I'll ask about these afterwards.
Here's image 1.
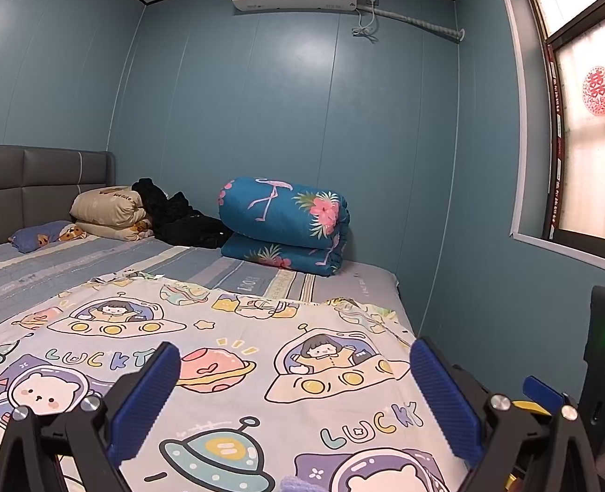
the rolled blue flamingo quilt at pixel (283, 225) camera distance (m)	1.34
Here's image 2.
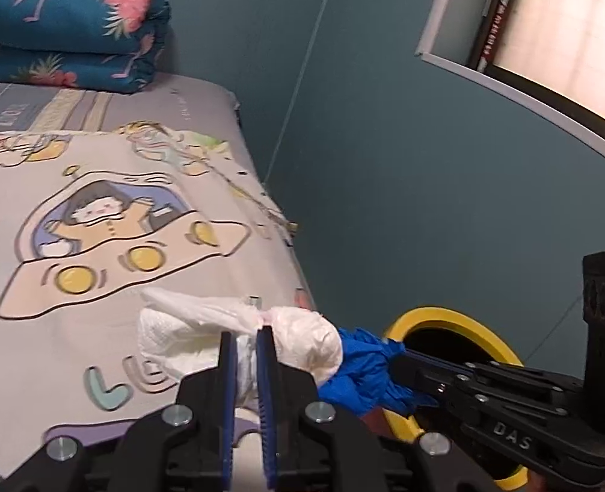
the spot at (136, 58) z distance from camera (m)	1.02
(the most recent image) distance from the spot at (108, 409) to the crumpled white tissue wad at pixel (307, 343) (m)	0.21
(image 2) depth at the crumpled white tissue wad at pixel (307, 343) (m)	0.14
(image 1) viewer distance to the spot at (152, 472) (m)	0.25
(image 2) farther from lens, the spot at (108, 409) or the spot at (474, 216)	spot at (474, 216)
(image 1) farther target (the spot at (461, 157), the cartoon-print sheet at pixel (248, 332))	spot at (461, 157)
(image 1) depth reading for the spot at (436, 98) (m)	1.58
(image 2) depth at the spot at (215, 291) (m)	0.41
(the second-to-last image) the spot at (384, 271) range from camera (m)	1.72
